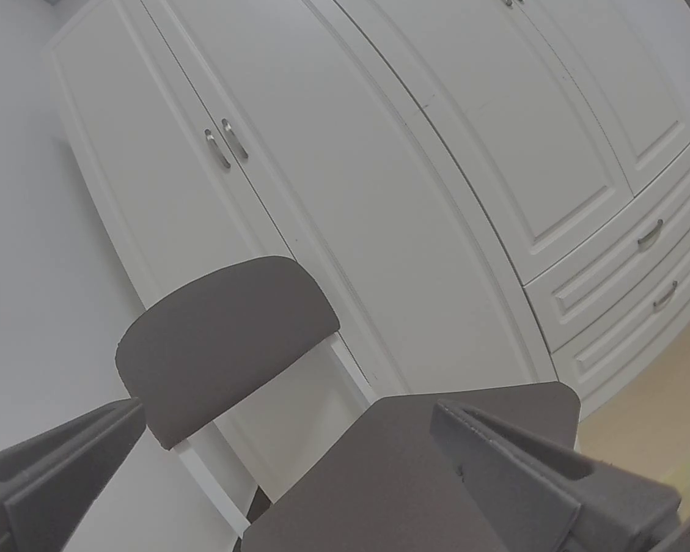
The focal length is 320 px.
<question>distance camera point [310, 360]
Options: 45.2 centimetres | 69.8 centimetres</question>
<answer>69.8 centimetres</answer>
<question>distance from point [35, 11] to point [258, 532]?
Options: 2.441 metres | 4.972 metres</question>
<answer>2.441 metres</answer>
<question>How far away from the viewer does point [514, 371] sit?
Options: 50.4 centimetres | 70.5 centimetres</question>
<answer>70.5 centimetres</answer>
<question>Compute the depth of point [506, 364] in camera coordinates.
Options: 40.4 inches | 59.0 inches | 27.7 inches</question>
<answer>27.7 inches</answer>
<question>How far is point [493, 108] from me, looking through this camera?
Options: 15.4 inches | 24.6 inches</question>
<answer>24.6 inches</answer>
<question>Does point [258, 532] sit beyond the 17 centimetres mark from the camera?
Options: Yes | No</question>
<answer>Yes</answer>
